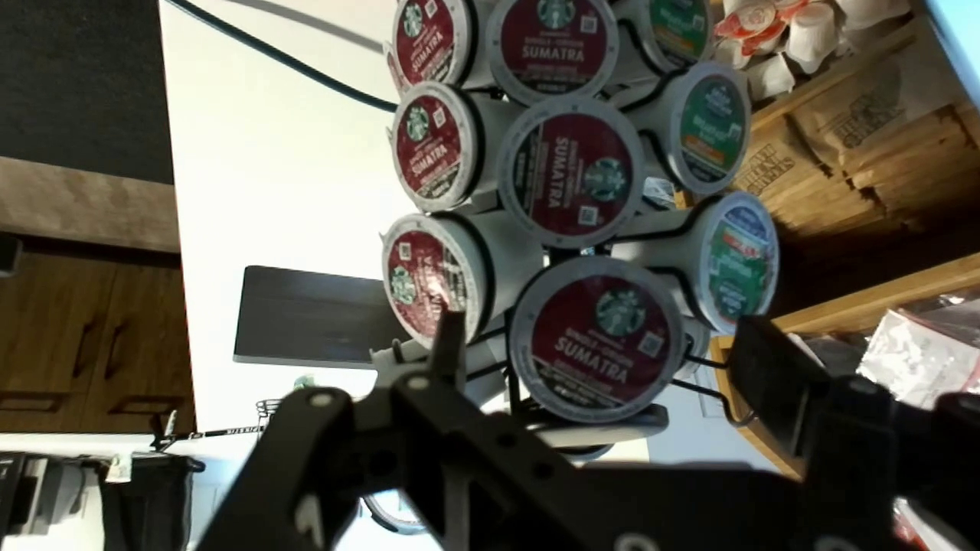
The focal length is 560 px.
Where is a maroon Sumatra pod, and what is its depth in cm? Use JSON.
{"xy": [593, 348], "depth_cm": 16.0}
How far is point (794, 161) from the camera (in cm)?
34.6
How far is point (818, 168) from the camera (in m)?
0.343
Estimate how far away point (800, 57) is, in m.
0.401
